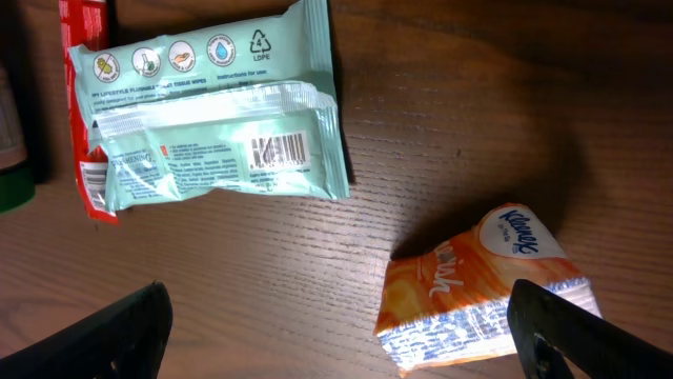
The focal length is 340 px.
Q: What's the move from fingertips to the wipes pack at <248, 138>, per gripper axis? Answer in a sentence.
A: You'd move 0.038 meters left, 0.028 meters up and 0.076 meters forward.
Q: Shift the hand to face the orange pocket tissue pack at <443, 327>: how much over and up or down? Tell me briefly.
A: About 0.038 meters right and 0.022 meters down.
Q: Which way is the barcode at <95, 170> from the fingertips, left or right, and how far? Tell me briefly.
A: Should be 0.133 meters left.
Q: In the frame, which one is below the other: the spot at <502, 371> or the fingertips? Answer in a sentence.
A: The spot at <502, 371> appears below the fingertips in the frame.
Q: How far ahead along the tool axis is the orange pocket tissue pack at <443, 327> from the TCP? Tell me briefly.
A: 0.016 meters more.
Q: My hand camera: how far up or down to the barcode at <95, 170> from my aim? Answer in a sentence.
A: Go 0.002 meters up.
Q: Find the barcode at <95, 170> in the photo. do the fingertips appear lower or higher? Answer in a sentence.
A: The fingertips are lower in the photo.
